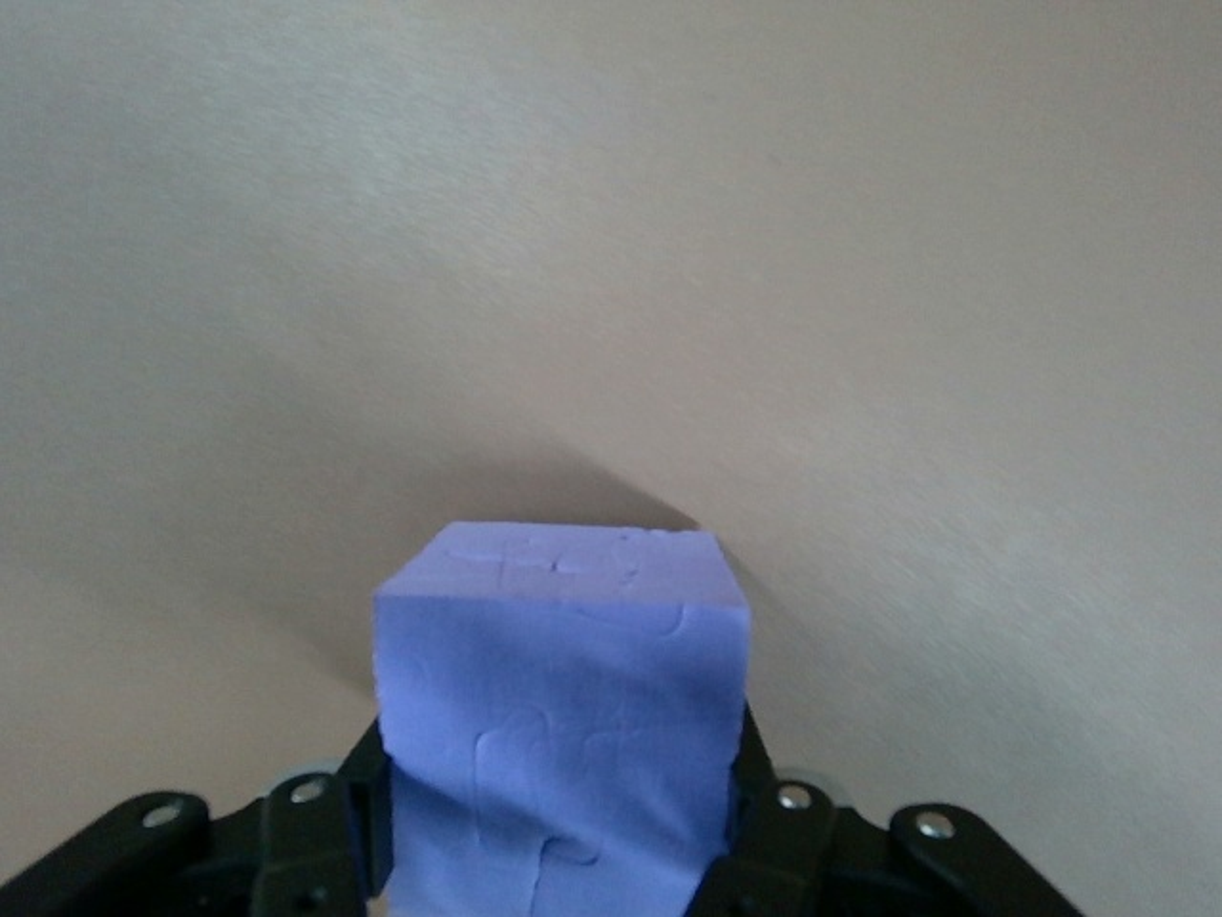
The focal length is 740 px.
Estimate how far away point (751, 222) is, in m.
0.170
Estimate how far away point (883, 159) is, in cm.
16.8
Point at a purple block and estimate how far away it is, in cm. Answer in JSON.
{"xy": [562, 663], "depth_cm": 11.7}
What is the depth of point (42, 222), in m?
0.171
